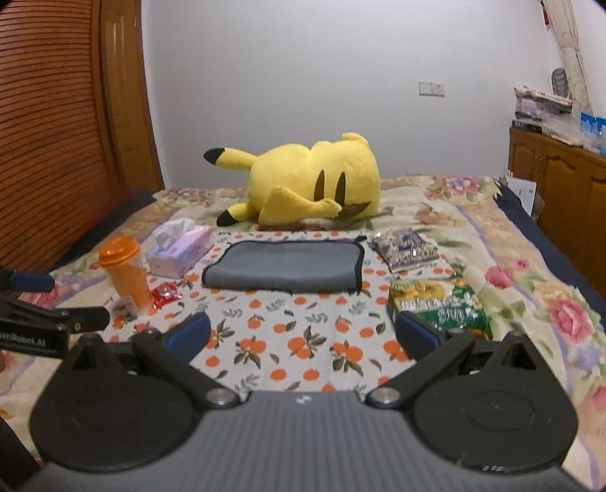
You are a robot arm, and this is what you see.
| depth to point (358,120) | 1.623 meters |
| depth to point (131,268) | 0.411 meters |
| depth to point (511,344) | 0.069 meters |
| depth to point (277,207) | 0.711 meters |
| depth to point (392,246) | 0.555 meters |
